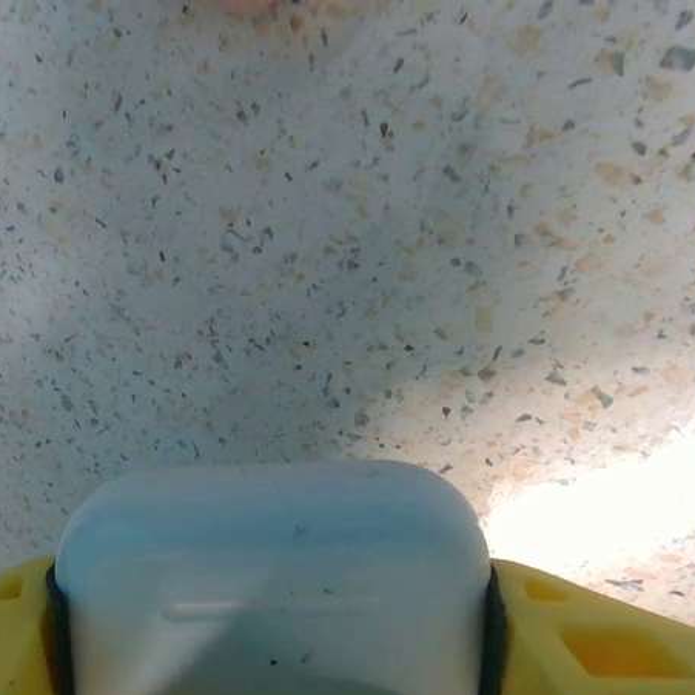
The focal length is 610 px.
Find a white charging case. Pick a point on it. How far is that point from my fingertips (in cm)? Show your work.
Where the fingertips would meet: pixel (279, 600), depth ≈ 9.3 cm
White charging case: pixel (276, 601), depth ≈ 7.6 cm
Forward = object depth − fingertip depth = 7.6 − 9.3 = -1.7 cm
Right of the fingertips ≈ -0.1 cm
Down from the fingertips ≈ -0.6 cm
Straight-line distance = √(forward² + right² + down²) = √((-1.7)² + (-0.1)² + (-0.6)²) = 1.8 cm
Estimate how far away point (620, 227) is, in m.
0.100
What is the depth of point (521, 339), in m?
0.114
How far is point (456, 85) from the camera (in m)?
0.101
